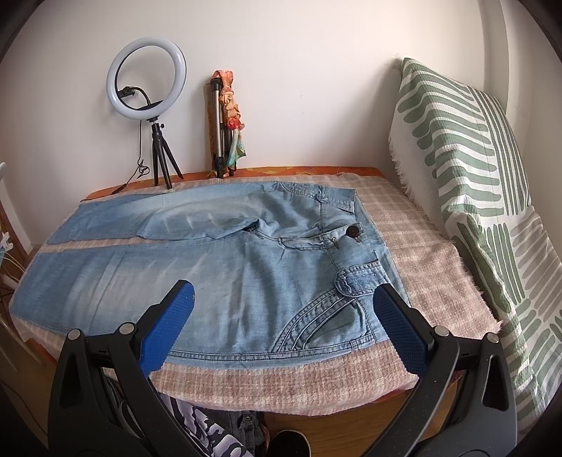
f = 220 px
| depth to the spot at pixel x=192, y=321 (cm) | 27.5 |
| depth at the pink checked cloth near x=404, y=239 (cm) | 41.0 |
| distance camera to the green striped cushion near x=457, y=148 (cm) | 36.4 |
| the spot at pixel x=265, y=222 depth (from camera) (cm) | 44.6 |
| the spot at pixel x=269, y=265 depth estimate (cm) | 35.3 |
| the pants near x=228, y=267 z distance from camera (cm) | 36.2 |
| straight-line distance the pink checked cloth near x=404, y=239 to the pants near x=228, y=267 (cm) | 36.0 |
